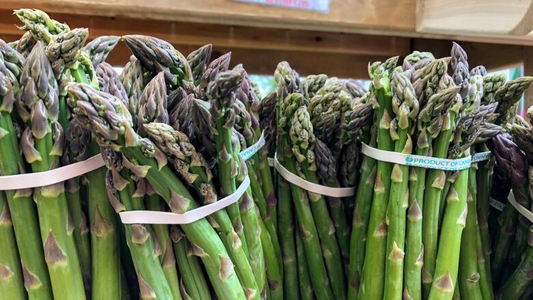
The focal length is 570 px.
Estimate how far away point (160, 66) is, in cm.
36.8
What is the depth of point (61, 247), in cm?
31.7
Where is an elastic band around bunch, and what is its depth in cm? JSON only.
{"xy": [182, 216], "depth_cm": 32.2}
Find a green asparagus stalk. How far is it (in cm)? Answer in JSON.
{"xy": [435, 196], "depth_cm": 38.6}
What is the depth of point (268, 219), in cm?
42.8
